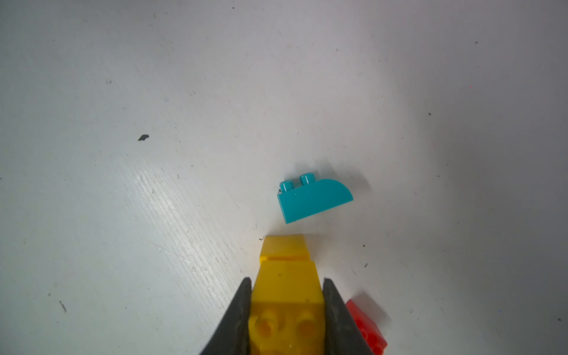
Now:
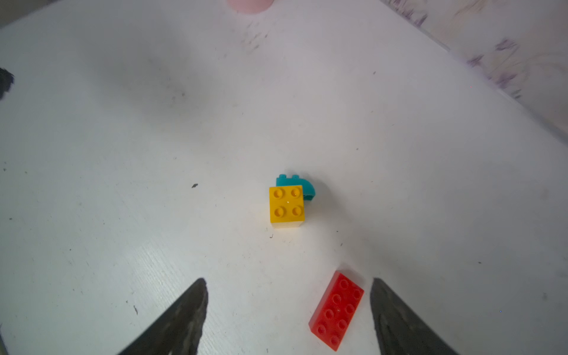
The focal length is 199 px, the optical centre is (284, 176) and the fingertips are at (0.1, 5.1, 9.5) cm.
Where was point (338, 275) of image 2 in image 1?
[351, 306]
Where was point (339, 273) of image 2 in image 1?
[352, 303]
